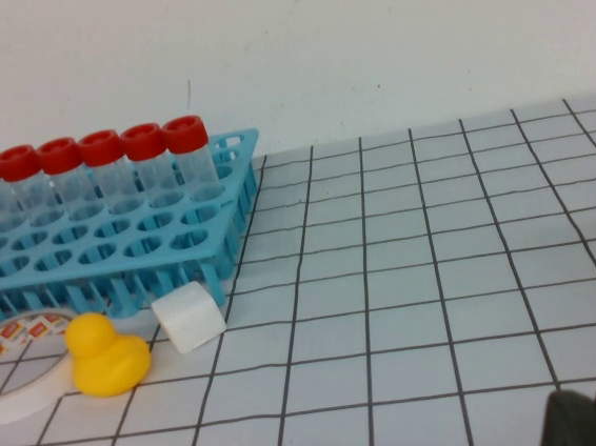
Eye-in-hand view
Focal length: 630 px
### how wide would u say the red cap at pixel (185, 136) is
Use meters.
0.024 m.

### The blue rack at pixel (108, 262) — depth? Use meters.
0.353 m.

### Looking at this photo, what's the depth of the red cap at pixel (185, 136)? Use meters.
0.371 m.

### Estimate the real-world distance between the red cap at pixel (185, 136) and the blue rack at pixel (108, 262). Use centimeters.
8.5 cm.

